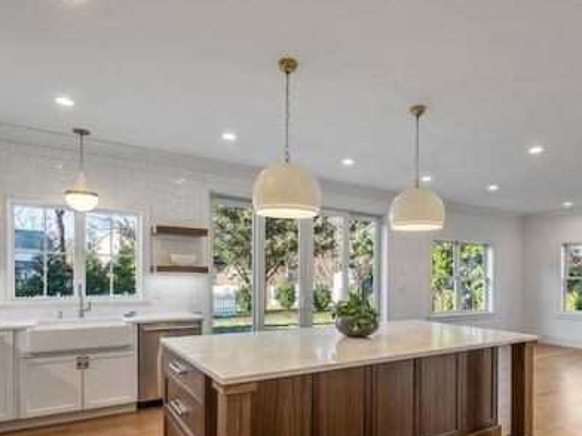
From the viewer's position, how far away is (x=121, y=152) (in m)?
4.86

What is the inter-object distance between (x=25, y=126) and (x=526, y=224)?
8689 millimetres

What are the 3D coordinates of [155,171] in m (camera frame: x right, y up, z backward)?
(-1.52, 0.51, -5.07)

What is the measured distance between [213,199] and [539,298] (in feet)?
22.5

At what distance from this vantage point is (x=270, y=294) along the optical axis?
5740 millimetres

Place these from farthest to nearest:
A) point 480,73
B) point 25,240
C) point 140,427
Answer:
point 25,240, point 140,427, point 480,73

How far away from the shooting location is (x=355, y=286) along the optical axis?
259 inches

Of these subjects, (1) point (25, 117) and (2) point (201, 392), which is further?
(1) point (25, 117)

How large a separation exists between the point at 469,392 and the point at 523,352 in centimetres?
52

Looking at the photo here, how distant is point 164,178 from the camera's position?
16.8ft

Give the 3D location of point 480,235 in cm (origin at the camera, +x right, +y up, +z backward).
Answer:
(369, -34, -814)

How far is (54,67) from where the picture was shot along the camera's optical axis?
3054 mm

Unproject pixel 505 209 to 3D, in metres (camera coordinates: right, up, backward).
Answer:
(4.25, 0.15, -8.27)

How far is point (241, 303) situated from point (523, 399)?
3.44 m

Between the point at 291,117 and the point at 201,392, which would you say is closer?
the point at 201,392

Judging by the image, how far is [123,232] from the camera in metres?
4.93

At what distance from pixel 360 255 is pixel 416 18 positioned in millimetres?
4735

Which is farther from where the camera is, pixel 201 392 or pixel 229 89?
pixel 229 89

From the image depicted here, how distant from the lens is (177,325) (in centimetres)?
448

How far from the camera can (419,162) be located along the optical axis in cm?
503

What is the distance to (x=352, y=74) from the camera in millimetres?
2931

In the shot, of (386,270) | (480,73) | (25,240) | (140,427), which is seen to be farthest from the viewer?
(386,270)

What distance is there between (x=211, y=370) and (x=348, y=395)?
0.98m
